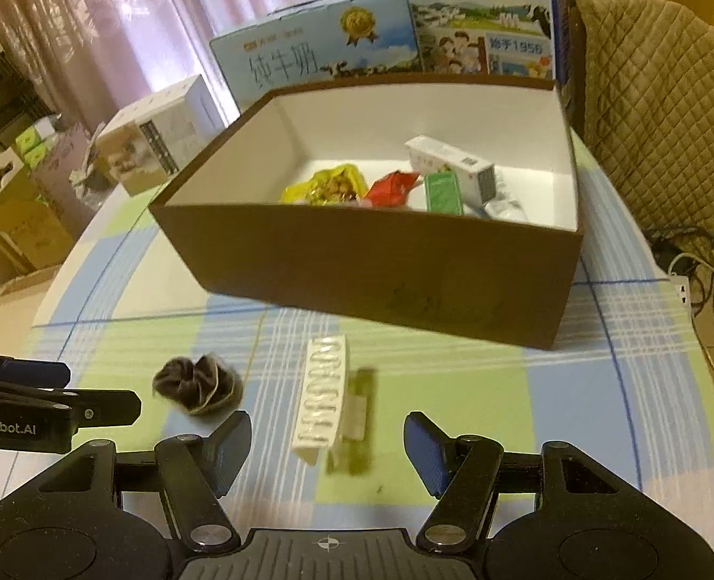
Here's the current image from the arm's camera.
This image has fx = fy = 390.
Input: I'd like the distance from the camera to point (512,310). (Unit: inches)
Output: About 10.2 inches.
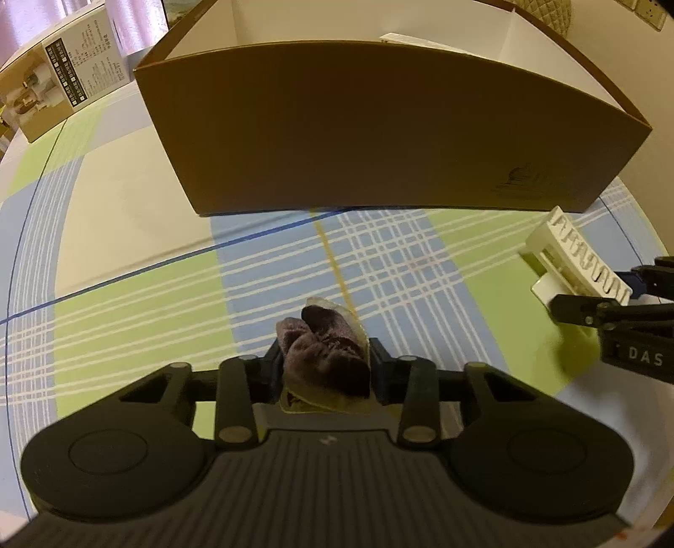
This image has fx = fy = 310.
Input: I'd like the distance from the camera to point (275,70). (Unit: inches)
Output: About 4.6 inches.
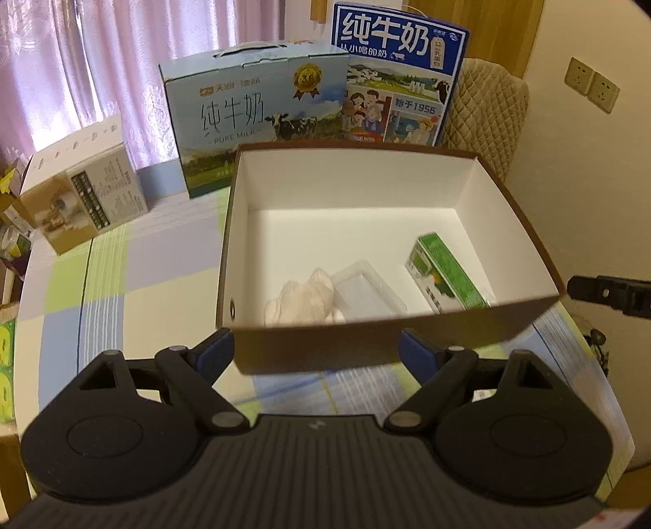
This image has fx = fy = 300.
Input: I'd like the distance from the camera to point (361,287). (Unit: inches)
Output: About 14.6 inches.
